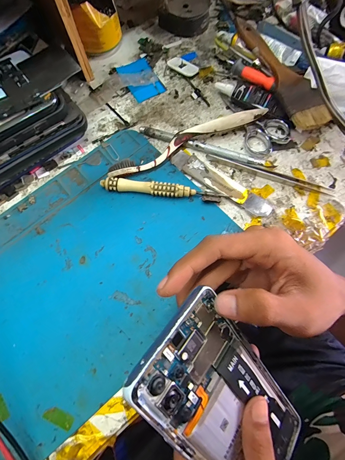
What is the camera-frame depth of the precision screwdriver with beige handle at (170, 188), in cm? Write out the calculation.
Edges: (100, 182), (226, 196)
Actual size across the view ≈ 12.6 cm
Apparent size = √((226 − 100)² + (196 − 182)²) = 127 px
Focal length ≈ 250 px
Depth = focal length × actual size / apparent size = 250 × 12.6 / 127 = 24.8 cm
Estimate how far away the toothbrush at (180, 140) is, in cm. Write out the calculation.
Edges: (109, 176), (253, 109)
Actual size across the view ≈ 16.7 cm
Apparent size = √((253 − 109)² + (176 − 109)²) = 159 px
Depth = focal length × actual size / apparent size = 250 × 16.7 / 159 = 26.3 cm
